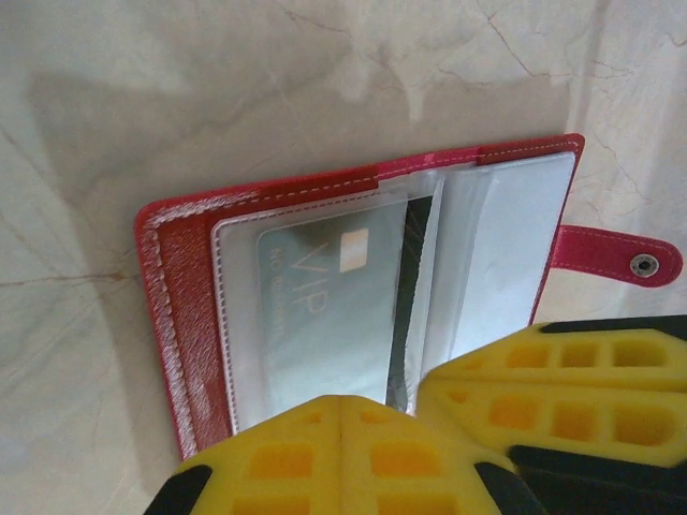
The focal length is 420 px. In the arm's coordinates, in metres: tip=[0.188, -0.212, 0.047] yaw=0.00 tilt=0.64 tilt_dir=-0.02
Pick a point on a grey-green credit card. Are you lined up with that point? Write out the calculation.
Grey-green credit card: at (322, 311)
Spot straight below the gripper: (282, 358)
Offset right in the picture ≈ 0.012 m
Offset up in the picture ≈ 0.009 m
Picture right, in the arm's axes = (cos(yaw), sin(yaw)) = (cos(0.00), sin(0.00)) = (1.000, 0.000)
Picture up, in the arm's axes = (-sin(yaw), cos(yaw)) = (0.000, 1.000)
Move = offset right × picture right + offset up × picture up = 0.012 × (1.000, 0.000) + 0.009 × (0.000, 1.000) = (0.012, 0.009) m
New position = tip + move = (0.188, -0.212) + (0.012, 0.009) = (0.200, -0.203) m
Length of the move = √(0.012² + 0.009²) = 0.015 m
Lined up (within 0.02 m)? 0.015 < 0.02, so yes
